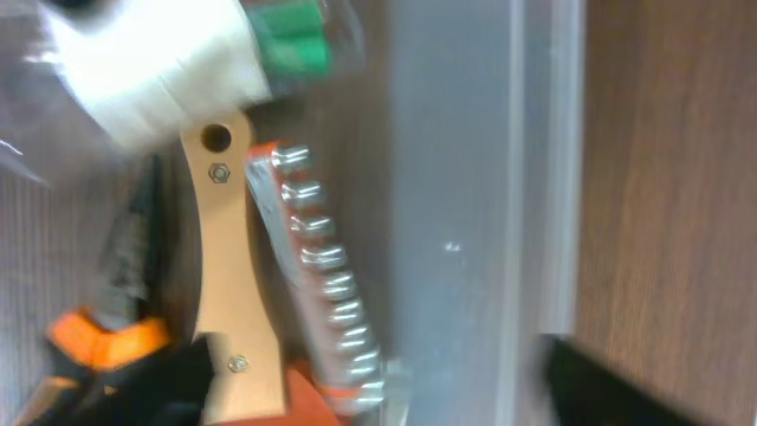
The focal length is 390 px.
<question>how far left right up down to get on the tan handle seen at 248,391
(Unit: m) Round it.</question>
<answer>Left 0.05 metres; down 0.06 metres</answer>
<question>Along the approach direction, how far must the gripper still advance to reach the tan handle seen at 248,391 (m)? Round it.</question>
<answer>0.04 metres</answer>
